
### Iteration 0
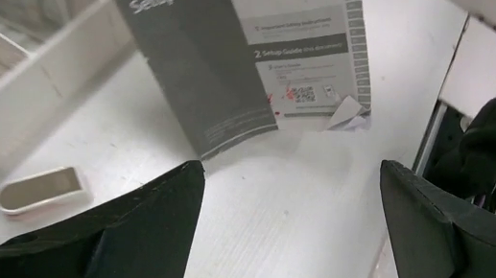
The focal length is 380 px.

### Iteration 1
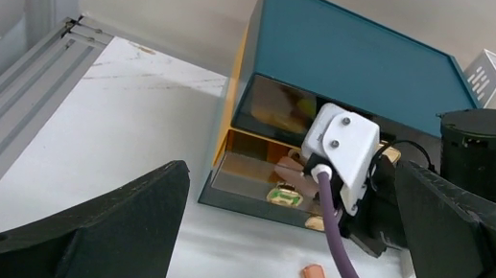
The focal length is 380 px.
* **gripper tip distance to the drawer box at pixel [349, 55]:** 33.0 cm.
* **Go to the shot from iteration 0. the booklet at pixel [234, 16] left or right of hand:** Left.
